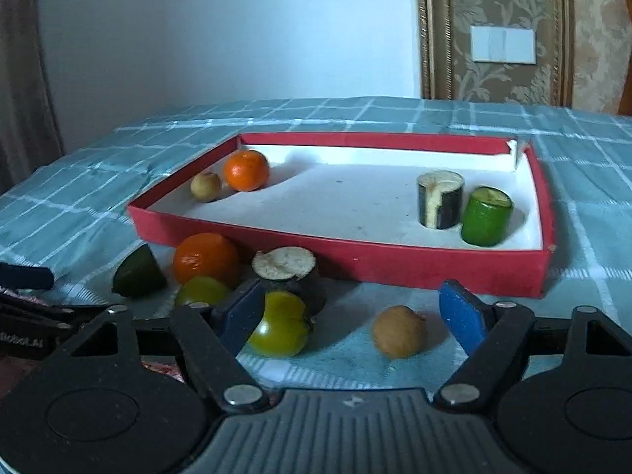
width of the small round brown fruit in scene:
0.03m
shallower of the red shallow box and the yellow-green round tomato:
the yellow-green round tomato
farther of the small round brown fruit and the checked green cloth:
the checked green cloth
